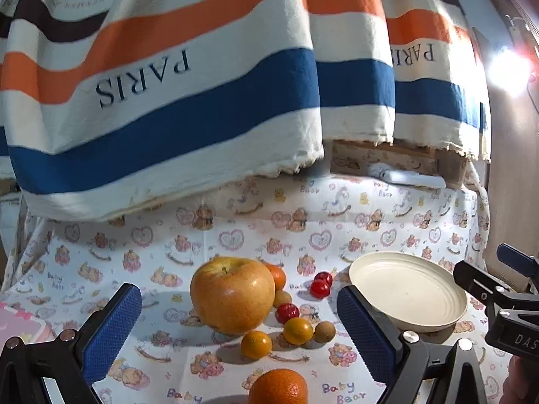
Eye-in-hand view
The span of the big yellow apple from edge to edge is 7.9 cm.
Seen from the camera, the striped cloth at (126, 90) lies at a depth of 22.3 cm.
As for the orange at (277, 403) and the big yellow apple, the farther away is the big yellow apple.
